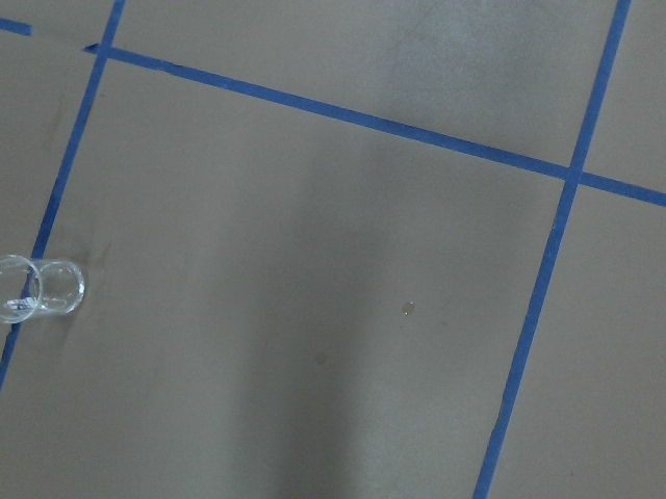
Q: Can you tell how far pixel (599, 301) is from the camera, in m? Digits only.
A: 0.367
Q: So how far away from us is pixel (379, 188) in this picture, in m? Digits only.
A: 0.385
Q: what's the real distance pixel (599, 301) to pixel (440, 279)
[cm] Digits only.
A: 12.1
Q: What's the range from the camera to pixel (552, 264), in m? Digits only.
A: 0.371
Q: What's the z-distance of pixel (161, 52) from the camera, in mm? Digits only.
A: 407
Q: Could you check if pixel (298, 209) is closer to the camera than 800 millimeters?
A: yes
